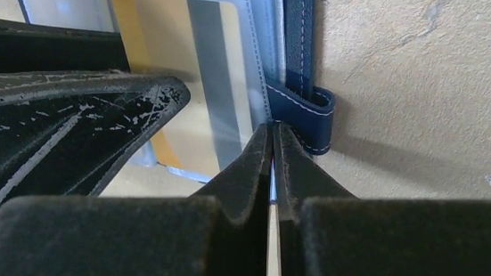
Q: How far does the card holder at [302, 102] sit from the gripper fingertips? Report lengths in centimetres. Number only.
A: 2.2
